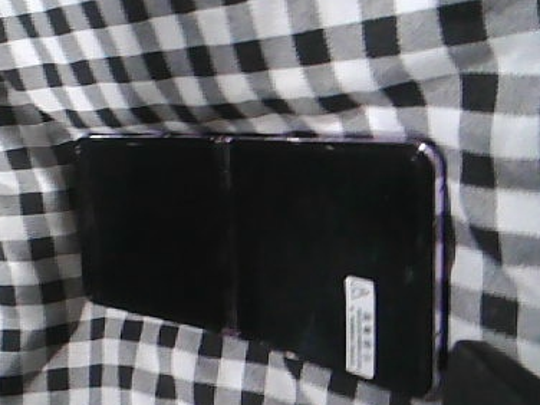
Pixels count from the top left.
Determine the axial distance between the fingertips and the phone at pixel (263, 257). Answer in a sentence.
The phone at pixel (263, 257) lies ahead of the gripper tips, along the gripper axis, by 5.0 in.
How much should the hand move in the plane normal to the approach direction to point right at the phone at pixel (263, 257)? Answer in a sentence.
To center the phone at pixel (263, 257) on the tool axis, the gripper moves 0.6 in to the right and 1.2 in down.
